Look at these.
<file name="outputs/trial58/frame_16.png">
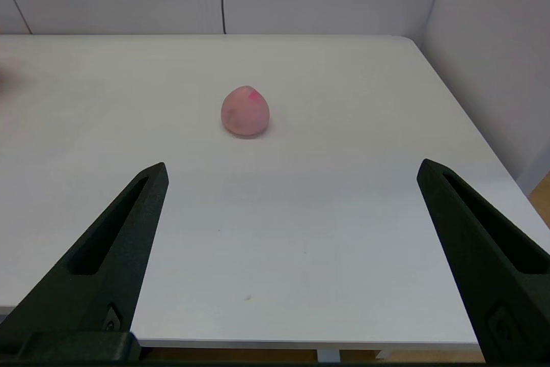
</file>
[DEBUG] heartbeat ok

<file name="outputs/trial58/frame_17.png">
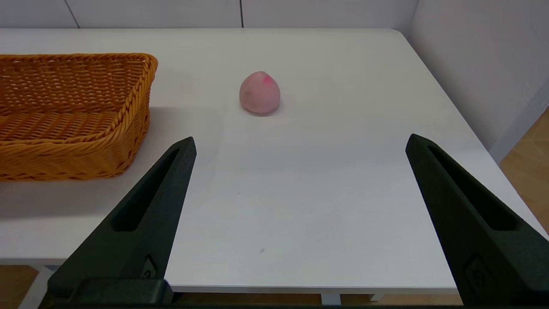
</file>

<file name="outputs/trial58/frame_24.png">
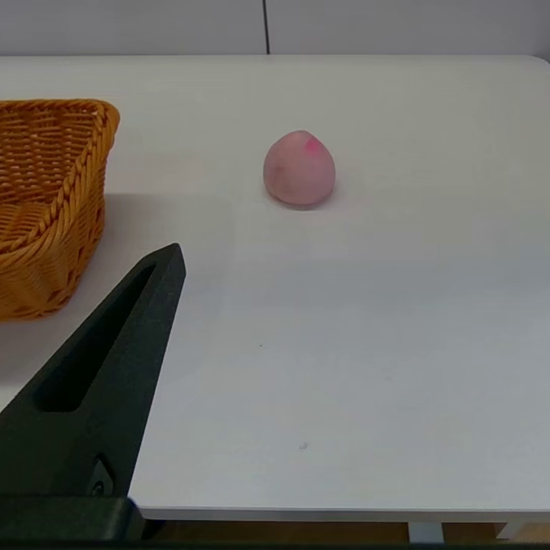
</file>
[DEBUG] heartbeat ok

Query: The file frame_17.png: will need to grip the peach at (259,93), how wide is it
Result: Looks like 60 mm.
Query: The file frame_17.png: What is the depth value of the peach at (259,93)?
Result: That's 391 mm.
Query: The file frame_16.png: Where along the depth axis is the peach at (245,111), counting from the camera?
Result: Close to 392 mm.
